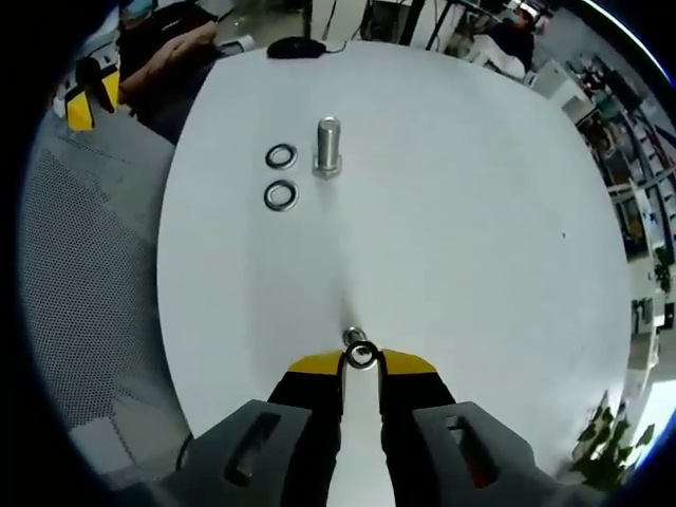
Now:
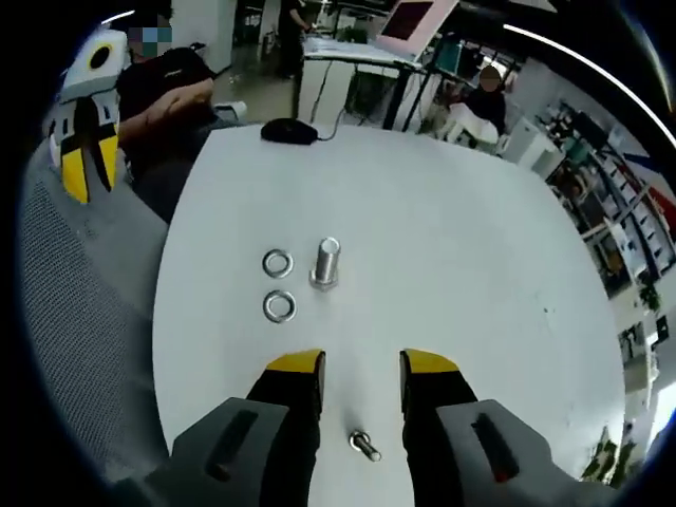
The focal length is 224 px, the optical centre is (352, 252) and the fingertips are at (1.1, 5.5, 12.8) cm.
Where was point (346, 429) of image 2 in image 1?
[341, 324]
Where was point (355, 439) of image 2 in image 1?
[350, 335]
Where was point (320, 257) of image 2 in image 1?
[320, 138]
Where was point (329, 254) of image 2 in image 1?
[328, 131]
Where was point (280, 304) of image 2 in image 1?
[282, 193]
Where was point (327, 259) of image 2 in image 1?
[327, 138]
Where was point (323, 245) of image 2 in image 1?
[322, 122]
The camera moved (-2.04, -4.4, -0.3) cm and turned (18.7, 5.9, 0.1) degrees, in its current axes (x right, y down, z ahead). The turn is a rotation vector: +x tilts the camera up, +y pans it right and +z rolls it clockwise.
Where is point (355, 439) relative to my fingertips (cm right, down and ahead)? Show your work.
In image 1: (350, 335)
Lens distortion: significant, but it mostly cancels in the depth
With the camera's turn undone = (350, 335) rotated by (-18.7, -5.9, -0.1) degrees = (324, 435)
Parallax in x = 324 - 355 = -31 px
Pixels from centre = 324 - 352 = -28 px
Depth = (focal length · move right - pixels from centre · move ahead) / parallax = (224 · (-2.04) - (-28) · (-0.3)) / (-31) = (-456.96 - 8.4) / (-31) = -465.36 / (-31) = 15.0 cm
Right of the camera ≈ 0.2 cm
Down from the camera ≈ 17.1 cm
From the fingertips = (right, down, depth) - fingertips = (0.2, 17.1, 15.0) - (1.1, 5.5, 12.8) = (-0.9, 11.6, 2.2) cm
Is that point where the fingertips would close? no
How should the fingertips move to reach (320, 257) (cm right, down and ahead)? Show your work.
In image 1: (320, 138)
Lens distortion: too large to triangulate
Depth by eye ≈ 19.9 cm
Right of the camera = (x - centre x) · depth / focal length = (320 - 352) · 19.9 / 224 = -2.8 cm
Down from the camera = (y - centre y) · depth / focal length = (257 - 252) · 19.9 / 224 = 0.4 cm
From the fingertips = (right, down, depth) - fingertips = (-2.8, 0.4, 19.9) - (1.1, 5.5, 12.8) = (-3.9, -5.1, 7.1) cm
Is that point where the fingertips would close? no
